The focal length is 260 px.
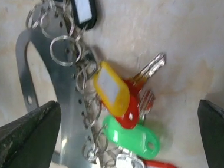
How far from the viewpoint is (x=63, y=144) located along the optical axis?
0.225 metres

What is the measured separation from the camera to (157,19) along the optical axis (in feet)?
0.504

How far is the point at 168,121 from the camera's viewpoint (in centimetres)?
16.4

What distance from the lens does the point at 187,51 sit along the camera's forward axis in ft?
0.481

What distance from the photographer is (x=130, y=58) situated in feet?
0.563

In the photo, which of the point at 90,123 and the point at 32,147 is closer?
the point at 32,147

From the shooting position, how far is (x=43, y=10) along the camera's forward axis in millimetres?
213

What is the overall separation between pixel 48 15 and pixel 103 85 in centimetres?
7.9

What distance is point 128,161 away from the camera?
192 mm

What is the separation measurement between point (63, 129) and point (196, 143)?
0.118 m

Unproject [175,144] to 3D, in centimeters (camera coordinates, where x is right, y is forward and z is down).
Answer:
(4.2, 16.5, 3.9)

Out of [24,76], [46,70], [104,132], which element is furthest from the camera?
[24,76]

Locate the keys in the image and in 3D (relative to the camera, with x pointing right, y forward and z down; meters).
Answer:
[134,141], at (0.015, 0.174, 0.039)

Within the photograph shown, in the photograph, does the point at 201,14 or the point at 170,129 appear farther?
the point at 170,129

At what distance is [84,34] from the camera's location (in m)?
0.192

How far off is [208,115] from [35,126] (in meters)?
0.083

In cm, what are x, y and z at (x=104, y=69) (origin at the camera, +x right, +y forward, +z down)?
(-0.5, 18.2, -1.1)

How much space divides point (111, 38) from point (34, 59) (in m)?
0.088
